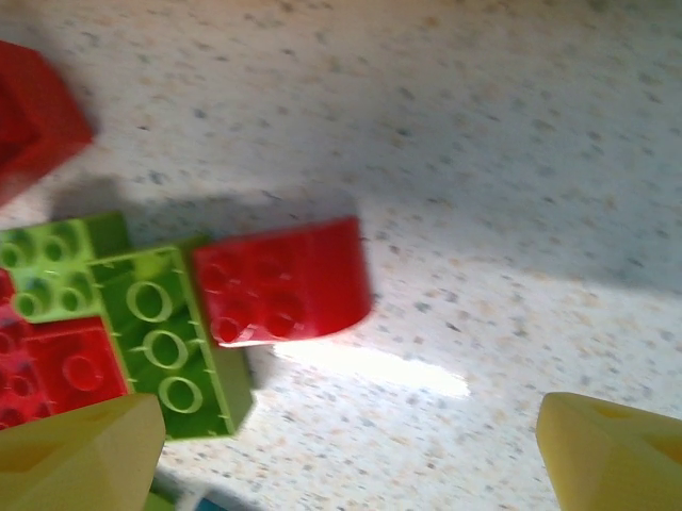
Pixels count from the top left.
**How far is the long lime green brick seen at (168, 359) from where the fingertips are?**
7 cm

